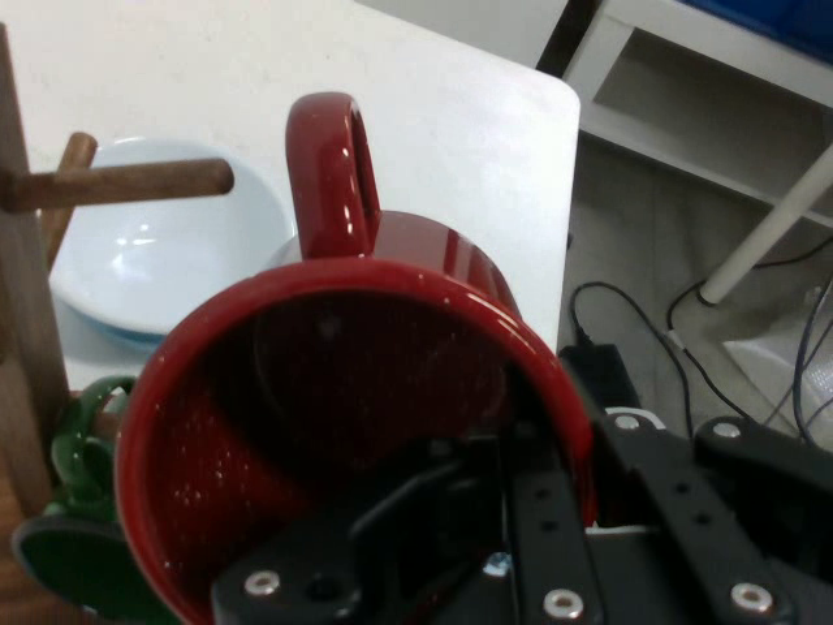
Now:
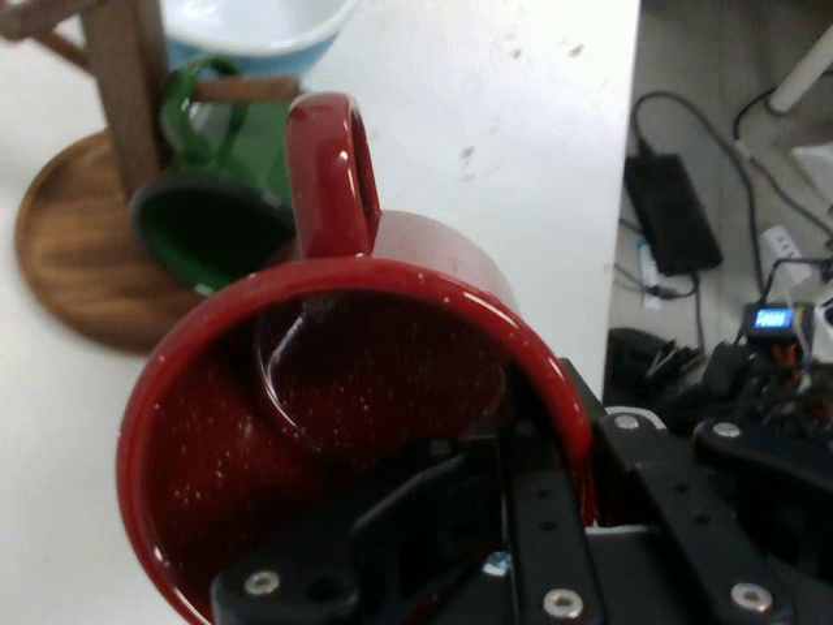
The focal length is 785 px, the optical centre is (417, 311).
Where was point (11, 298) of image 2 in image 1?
out of view
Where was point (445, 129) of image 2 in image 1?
hidden
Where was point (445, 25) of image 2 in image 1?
hidden
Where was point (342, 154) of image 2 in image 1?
moved
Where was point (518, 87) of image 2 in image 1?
hidden
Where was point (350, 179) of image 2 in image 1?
moved
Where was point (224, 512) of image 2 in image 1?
moved
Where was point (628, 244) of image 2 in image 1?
hidden
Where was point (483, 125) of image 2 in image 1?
hidden
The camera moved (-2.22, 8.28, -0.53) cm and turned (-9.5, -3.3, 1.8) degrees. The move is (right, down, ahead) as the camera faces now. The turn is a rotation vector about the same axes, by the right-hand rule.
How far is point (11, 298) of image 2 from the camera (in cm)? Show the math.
Same point in image 1: out of view, so can't triangulate
Depth by eye ≈ 40.6 cm
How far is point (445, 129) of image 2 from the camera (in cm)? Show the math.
Same point in image 1: hidden, so can't triangulate
Depth by eye ≈ 52.0 cm
